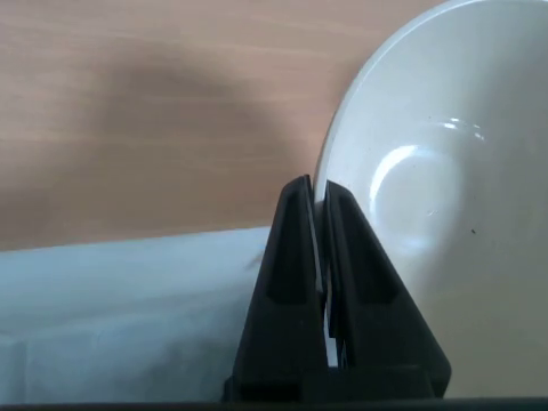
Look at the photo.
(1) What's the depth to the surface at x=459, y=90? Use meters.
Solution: Estimated at 0.150 meters.
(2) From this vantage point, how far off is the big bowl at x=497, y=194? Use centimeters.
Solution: About 16.5 centimeters.
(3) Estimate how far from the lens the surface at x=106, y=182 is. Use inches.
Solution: 7.9 inches.
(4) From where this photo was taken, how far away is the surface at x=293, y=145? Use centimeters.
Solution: That's 25.5 centimeters.
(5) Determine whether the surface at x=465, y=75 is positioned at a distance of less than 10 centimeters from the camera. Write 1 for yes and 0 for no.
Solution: 0
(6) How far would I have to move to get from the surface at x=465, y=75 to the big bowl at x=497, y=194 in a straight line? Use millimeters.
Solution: It's about 57 millimeters.
